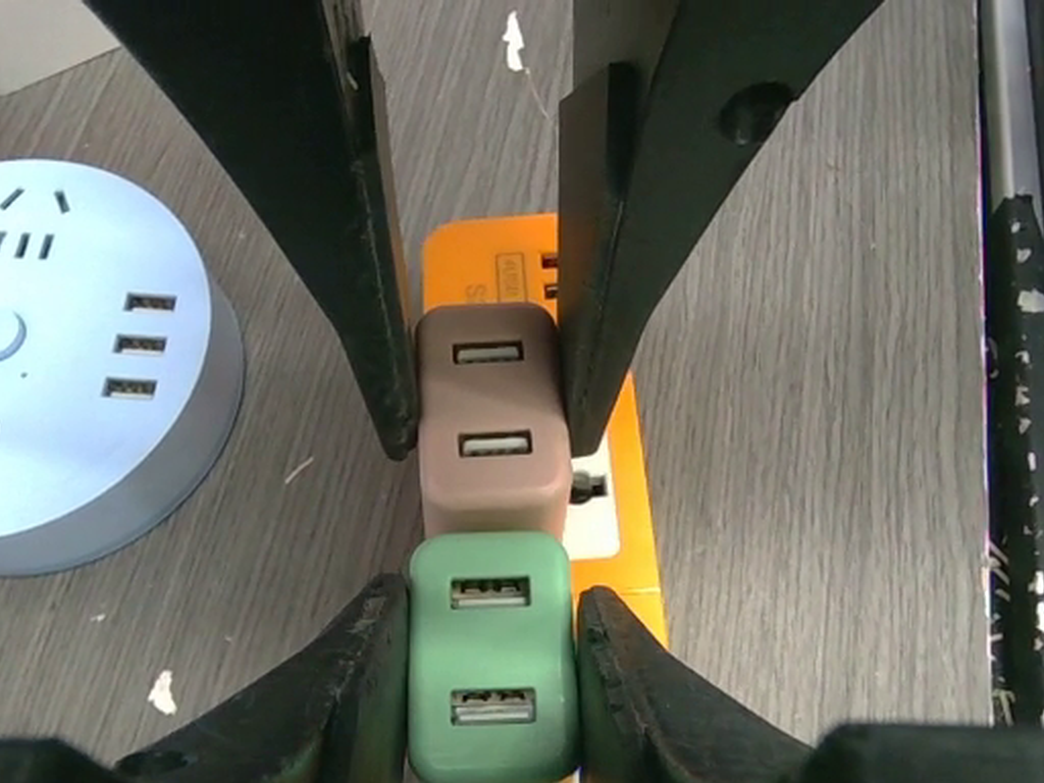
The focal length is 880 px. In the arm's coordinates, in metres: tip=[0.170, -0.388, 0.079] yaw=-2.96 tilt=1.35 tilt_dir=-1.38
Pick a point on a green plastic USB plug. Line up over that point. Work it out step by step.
Green plastic USB plug: at (490, 580)
Where the gripper would land: (490, 600)
Offset right in the picture: about 0.002 m
Offset up in the picture: about -0.002 m
Picture right, in the arm's axes = (cos(yaw), sin(yaw)) = (cos(-2.96), sin(-2.96)) = (-0.984, -0.181)
Picture up, in the arm's axes = (-sin(yaw), cos(yaw)) = (0.181, -0.984)
Move = offset right * picture right + offset up * picture up = 0.002 * (-0.984, -0.181) + (-0.002) * (0.181, -0.984) = (-0.002, 0.002) m
New position = tip + move = (0.170, -0.388) + (-0.002, 0.002) = (0.168, -0.386) m
Distance to move = sqrt((-0.002)^2 + 0.002^2) = 0.003 m
Lined up before the move (within 0.02 m)? 0.003 < 0.02, so yes
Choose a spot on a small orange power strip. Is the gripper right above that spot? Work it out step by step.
Small orange power strip: at (490, 259)
Where the gripper would land: (490, 600)
Offset right in the picture: about -0.003 m
Offset up in the picture: about 0.100 m
Picture right, in the arm's axes = (cos(yaw), sin(yaw)) = (cos(-2.96), sin(-2.96)) = (-0.984, -0.181)
Picture up, in the arm's axes = (-sin(yaw), cos(yaw)) = (0.181, -0.984)
Move = offset right * picture right + offset up * picture up = -0.003 * (-0.984, -0.181) + 0.100 * (0.181, -0.984) = (0.021, -0.098) m
New position = tip + move = (0.170, -0.388) + (0.021, -0.098) = (0.191, -0.486) m
Distance to move = sqrt(0.021^2 + (-0.098)^2) = 0.100 m
Lined up (within 0.02 m)? 0.100 >= 0.02, so no
